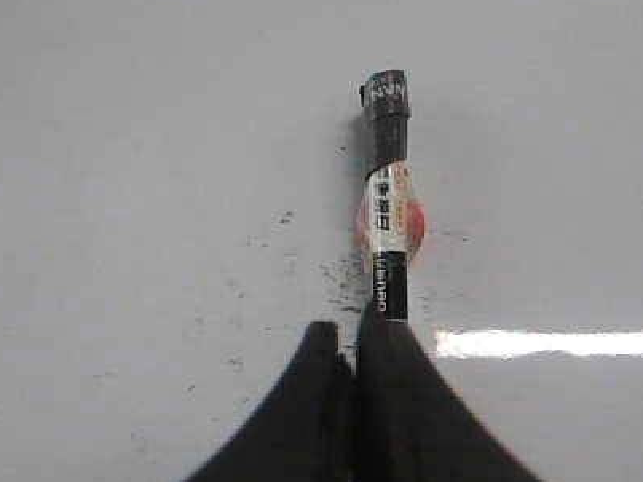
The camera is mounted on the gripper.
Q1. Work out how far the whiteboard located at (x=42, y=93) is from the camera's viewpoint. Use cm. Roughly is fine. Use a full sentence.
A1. The depth of the whiteboard located at (x=42, y=93) is 38 cm.

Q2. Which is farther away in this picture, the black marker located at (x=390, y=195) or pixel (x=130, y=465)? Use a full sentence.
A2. Of the two, the black marker located at (x=390, y=195) and pixel (x=130, y=465), the farther is pixel (x=130, y=465).

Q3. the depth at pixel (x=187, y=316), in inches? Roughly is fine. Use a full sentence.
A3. The z-distance from the camera to pixel (x=187, y=316) is 14 in.

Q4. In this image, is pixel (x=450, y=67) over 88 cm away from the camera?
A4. no

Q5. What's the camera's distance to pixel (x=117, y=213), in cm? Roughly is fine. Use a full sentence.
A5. Pixel (x=117, y=213) appears at a camera distance of 36 cm.

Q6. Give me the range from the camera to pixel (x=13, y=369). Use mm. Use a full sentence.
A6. The z-distance from the camera to pixel (x=13, y=369) is 351 mm.

